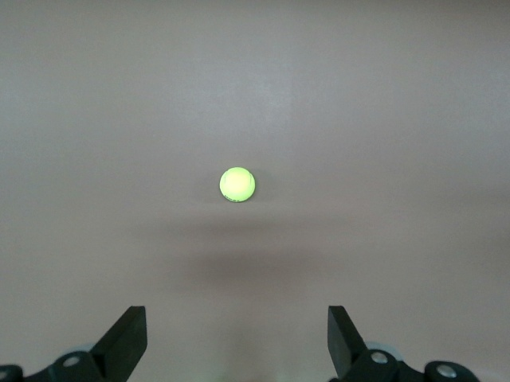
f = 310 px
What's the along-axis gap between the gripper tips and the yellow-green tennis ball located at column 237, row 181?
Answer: Roughly 411 mm.
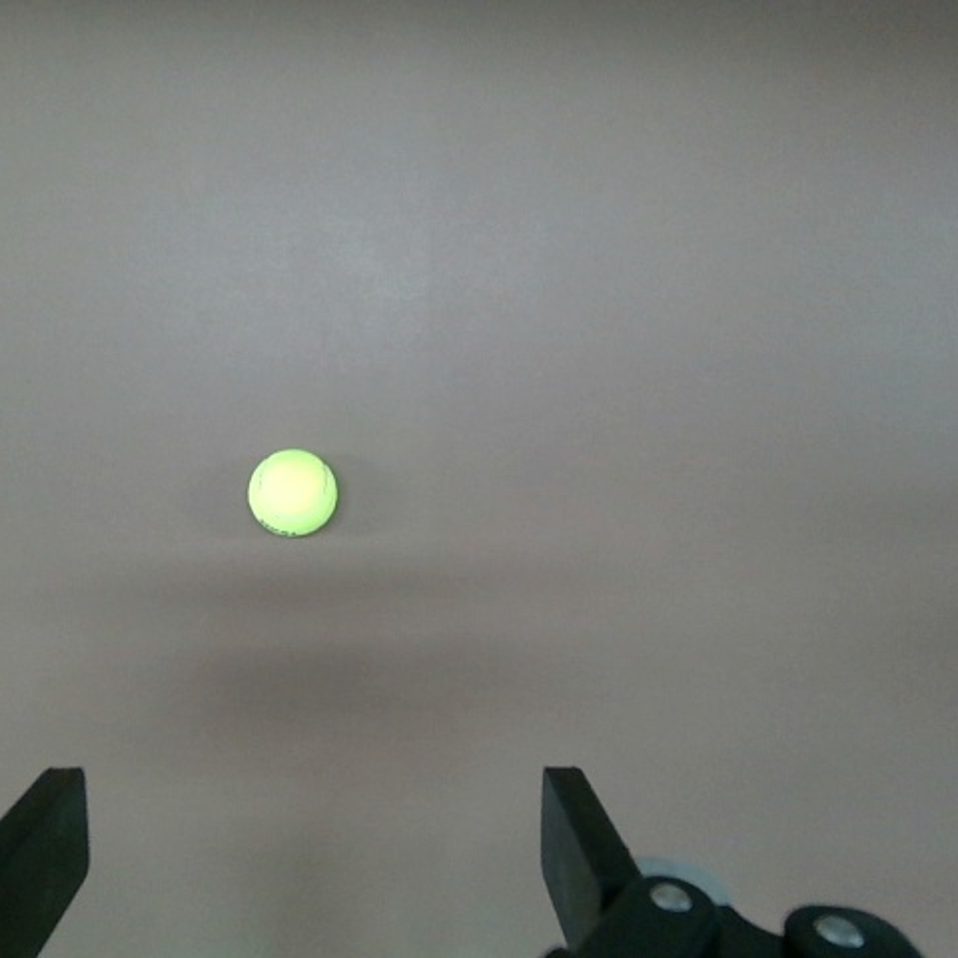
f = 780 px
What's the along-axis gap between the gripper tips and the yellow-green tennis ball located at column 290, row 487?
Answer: Roughly 413 mm.
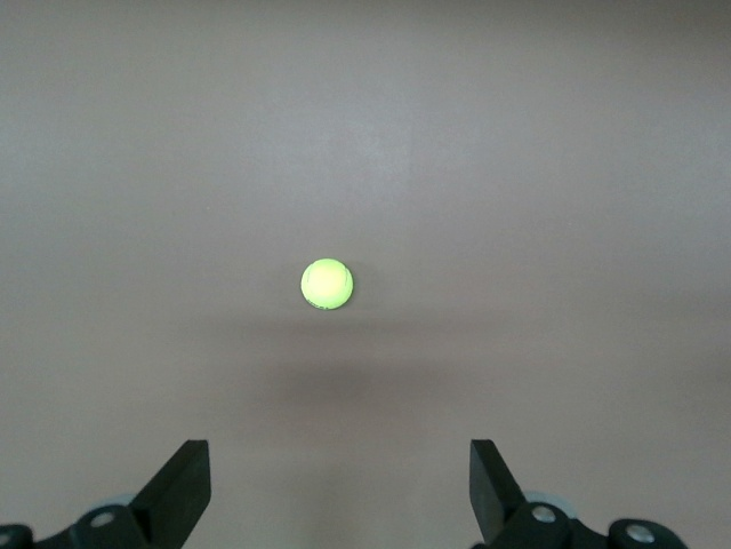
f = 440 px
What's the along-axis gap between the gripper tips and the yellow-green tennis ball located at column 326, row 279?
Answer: Roughly 399 mm.
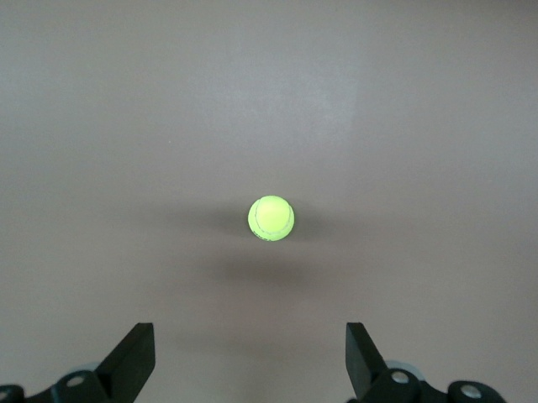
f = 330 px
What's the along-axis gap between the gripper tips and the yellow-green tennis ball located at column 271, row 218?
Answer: Roughly 298 mm.
